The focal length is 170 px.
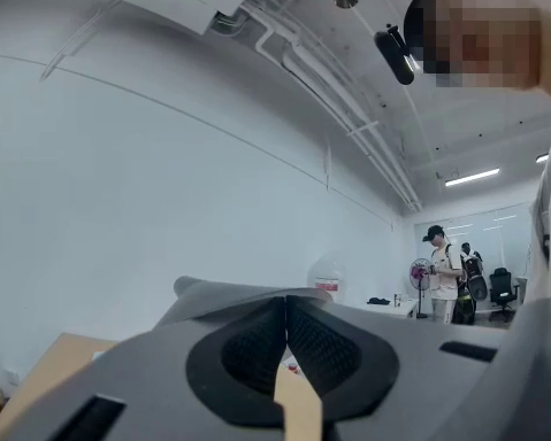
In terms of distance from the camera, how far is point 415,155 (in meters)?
3.261

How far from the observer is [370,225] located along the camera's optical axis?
2.570 m

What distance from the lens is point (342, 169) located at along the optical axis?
2.227 m

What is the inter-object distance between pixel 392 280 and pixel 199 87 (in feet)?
13.512

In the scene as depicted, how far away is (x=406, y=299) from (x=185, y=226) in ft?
8.880

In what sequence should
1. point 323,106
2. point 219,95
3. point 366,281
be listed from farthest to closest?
point 366,281, point 323,106, point 219,95

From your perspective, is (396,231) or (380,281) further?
(396,231)

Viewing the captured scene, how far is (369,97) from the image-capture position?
86.93 inches

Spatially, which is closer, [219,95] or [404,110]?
[219,95]

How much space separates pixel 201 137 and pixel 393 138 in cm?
352.7

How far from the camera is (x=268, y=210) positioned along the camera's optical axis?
4.396 feet

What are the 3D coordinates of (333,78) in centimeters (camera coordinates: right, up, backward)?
(49.7, 123.9, -119.5)

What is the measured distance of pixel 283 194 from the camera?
1.464 meters

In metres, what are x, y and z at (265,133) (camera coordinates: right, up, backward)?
(-0.096, 0.777, -1.441)

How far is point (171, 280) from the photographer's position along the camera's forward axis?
84.8 cm

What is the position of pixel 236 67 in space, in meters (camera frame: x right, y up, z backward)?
(-0.403, 1.515, -1.341)

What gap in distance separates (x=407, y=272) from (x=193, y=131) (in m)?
5.190

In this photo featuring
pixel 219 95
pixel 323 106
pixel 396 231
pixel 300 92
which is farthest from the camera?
pixel 396 231

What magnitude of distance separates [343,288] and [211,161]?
4.657 feet

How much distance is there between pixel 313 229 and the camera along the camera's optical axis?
1.639 meters

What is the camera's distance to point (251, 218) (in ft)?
4.039

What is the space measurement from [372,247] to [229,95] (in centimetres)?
270.9

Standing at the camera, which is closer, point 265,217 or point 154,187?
point 154,187
